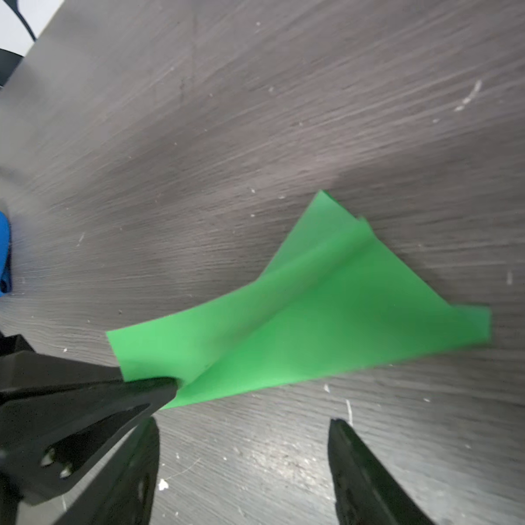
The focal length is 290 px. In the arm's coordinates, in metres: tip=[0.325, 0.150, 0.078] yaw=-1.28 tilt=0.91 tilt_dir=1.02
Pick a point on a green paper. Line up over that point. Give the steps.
Green paper: at (336, 310)
Where the gripper would land: (325, 392)
Gap right in the image ≈ 0.008 m
Gap up in the image ≈ 0.036 m
Image right, in the arm's axes = (cos(yaw), sin(yaw)) = (cos(-1.28), sin(-1.28)) = (0.287, -0.958)
Image up, in the arm's axes = (-sin(yaw), cos(yaw)) = (0.958, 0.287)
Move = gap right × image right + gap up × image up = 0.008 × (0.287, -0.958) + 0.036 × (0.958, 0.287) = (0.037, 0.003) m
Goal = tip + move = (0.325, 0.150) + (0.037, 0.003) = (0.362, 0.153) m
Length of the move = √(0.037² + 0.003²) = 0.037 m
Lined up before moving (within 0.02 m)? 0.037 ≥ 0.02, so no
